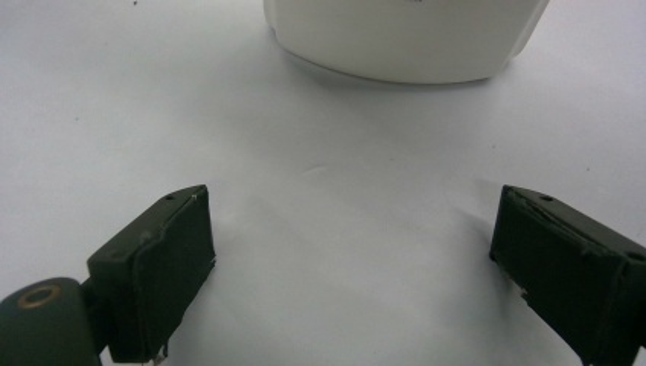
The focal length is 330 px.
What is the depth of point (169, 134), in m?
0.120
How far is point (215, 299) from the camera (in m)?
0.094
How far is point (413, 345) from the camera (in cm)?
8.9
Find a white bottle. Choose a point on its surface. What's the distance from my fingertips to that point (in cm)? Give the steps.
Where the fingertips would meet: pixel (348, 202), depth ≈ 11.2 cm
White bottle: pixel (404, 41), depth ≈ 11.0 cm
Ahead = object depth − fingertip depth = 11.0 − 11.2 = -0.2 cm
Right of the fingertips ≈ 1.8 cm
Down from the fingertips ≈ -5.3 cm
Distance = √(ahead² + right² + down²) = √((-0.2)² + 1.8² + (-5.3)²) = 5.6 cm
